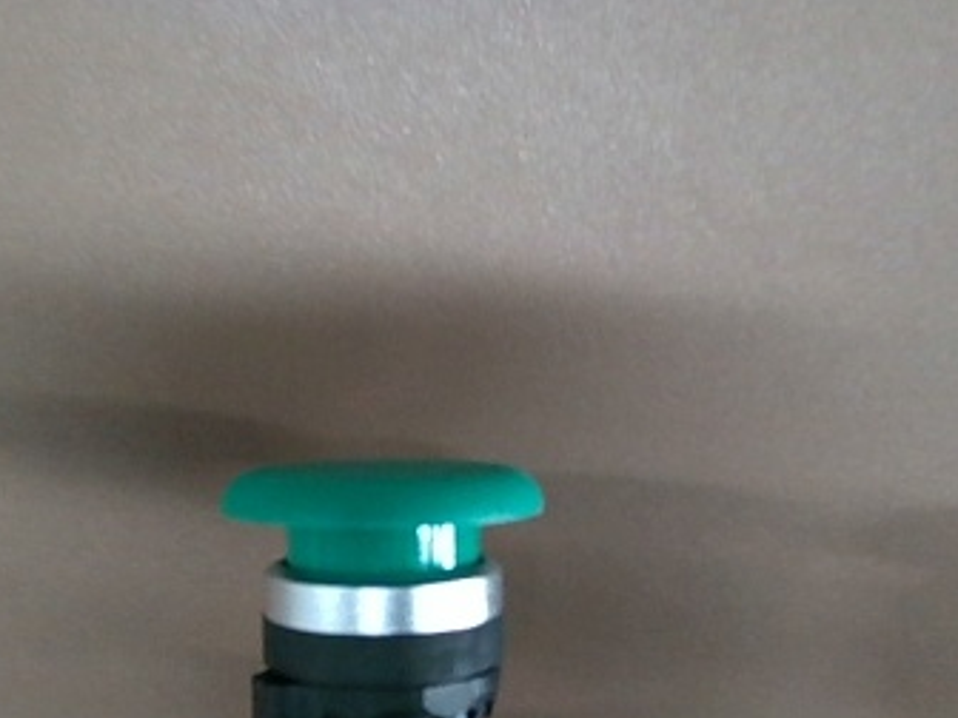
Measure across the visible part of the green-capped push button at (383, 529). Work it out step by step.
Physical span ~ 1.5 cm
Endpoints: (383, 462), (383, 582)
Span in the image = 582 - 462 = 120 px
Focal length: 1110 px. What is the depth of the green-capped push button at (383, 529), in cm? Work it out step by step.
Depth = focal length * physical span / span in the image = 1110 * 1.5 / 120 = 13.9 cm
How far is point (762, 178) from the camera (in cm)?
16.0
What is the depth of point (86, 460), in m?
0.167
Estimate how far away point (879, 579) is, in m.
0.175
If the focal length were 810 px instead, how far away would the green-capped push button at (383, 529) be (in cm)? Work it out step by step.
Depth = focal length * physical span / span in the image = 810 * 1.5 / 120 = 10.1 cm
